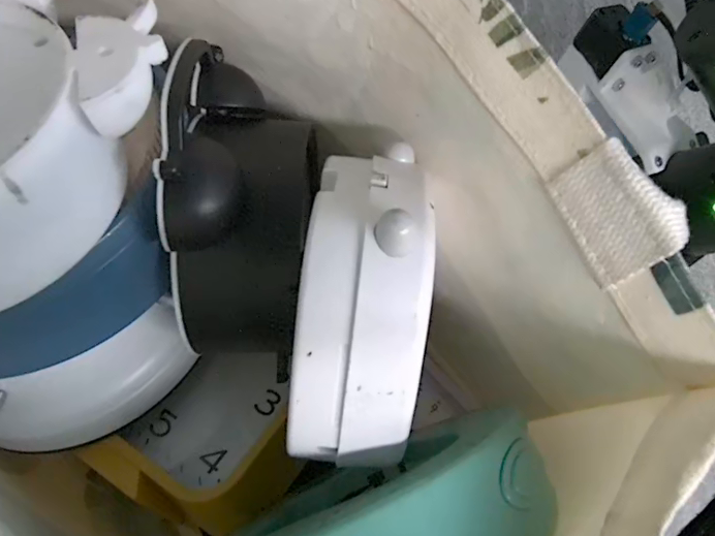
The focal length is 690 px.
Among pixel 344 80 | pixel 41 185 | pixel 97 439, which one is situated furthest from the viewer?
pixel 97 439

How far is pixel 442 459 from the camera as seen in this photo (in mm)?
231

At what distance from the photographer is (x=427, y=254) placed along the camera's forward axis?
211mm

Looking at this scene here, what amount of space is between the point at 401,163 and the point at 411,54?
37 millimetres

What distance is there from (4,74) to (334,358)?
0.395ft

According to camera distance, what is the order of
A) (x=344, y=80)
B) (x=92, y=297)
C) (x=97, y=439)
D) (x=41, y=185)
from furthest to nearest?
(x=97, y=439), (x=344, y=80), (x=92, y=297), (x=41, y=185)

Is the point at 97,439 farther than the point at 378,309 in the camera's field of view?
Yes

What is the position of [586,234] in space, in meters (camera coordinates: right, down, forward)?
(0.075, -0.010, 0.217)

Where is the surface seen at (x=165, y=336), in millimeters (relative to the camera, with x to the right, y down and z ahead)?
(-69, 23, 282)

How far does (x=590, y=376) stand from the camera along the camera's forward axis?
24.9 centimetres

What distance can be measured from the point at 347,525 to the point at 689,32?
22.9 centimetres

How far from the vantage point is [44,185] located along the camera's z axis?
0.21 m

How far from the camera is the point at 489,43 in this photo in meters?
0.21

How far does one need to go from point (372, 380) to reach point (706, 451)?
9.9 centimetres

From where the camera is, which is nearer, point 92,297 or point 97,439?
point 92,297

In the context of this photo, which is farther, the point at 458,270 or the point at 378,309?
the point at 458,270

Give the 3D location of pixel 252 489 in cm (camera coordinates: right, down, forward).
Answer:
(-3.8, 8.2, 29.7)

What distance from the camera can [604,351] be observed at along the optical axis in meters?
0.23

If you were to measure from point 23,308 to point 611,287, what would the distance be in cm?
17.9

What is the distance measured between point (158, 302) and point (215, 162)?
5.5 centimetres

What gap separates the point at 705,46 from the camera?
267mm

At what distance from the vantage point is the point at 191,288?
0.25 metres

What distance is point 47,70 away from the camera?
0.702ft
